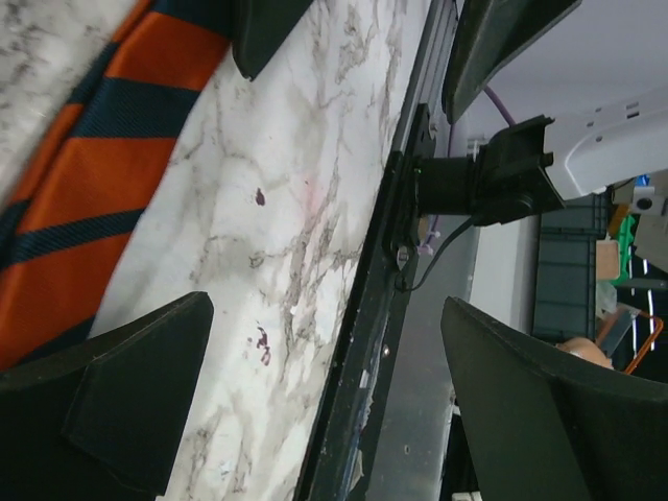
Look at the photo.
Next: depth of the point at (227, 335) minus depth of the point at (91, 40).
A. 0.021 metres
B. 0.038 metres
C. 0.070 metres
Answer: C. 0.070 metres
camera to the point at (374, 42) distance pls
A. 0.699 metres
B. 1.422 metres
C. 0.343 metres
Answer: C. 0.343 metres
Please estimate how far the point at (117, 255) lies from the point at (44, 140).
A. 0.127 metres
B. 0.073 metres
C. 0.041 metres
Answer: C. 0.041 metres
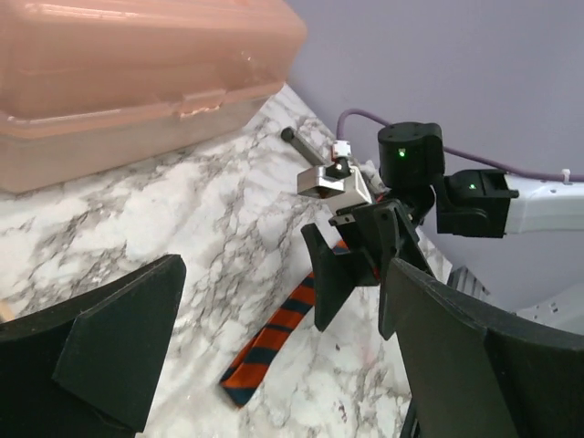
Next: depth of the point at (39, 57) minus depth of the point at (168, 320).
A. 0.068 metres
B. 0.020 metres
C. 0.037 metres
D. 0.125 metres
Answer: D. 0.125 metres
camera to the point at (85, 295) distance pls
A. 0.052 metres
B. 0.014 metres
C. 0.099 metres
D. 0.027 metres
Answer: C. 0.099 metres
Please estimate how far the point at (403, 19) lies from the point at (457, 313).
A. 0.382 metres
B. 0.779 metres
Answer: B. 0.779 metres
